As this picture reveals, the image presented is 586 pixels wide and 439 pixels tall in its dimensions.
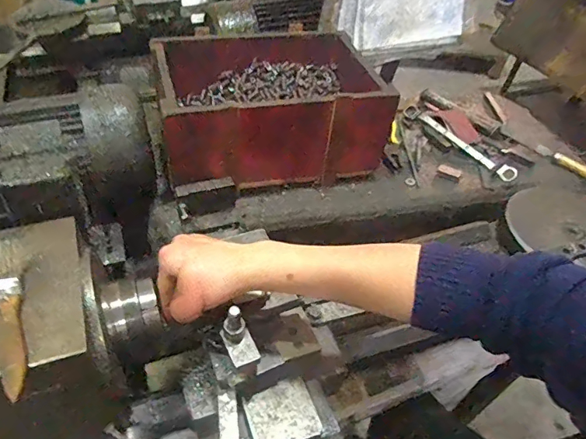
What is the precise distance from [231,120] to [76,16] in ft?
2.625

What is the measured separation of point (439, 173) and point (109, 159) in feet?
1.862

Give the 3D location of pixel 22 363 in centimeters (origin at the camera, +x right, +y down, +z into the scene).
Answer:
(-20.5, 10.9, 31.3)

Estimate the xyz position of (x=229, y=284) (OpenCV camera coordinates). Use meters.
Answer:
(-0.057, 0.058, 0.387)

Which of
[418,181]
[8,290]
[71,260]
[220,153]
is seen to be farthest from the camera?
[418,181]

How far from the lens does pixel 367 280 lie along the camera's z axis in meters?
0.371

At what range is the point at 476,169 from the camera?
33.49 inches

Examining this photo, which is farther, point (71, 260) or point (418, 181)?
point (418, 181)

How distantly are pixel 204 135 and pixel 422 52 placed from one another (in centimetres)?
53.9

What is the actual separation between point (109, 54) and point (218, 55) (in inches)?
22.92

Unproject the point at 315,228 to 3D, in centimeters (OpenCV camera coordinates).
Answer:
(3.6, 1.5, 73.7)

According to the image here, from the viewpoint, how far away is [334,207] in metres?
0.749

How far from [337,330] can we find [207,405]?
177 mm

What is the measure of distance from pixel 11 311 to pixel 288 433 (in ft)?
0.926

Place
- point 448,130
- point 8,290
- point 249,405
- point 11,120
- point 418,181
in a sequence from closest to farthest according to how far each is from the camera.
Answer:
point 8,290 → point 249,405 → point 11,120 → point 418,181 → point 448,130

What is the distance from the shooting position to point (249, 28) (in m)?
0.954

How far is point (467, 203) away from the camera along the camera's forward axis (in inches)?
30.50

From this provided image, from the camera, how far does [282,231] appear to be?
72.6cm

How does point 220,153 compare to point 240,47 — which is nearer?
point 220,153

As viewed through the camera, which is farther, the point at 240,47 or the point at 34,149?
the point at 240,47

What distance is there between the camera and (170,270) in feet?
1.301

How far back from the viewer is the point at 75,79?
1.255m

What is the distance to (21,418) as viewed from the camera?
577 mm
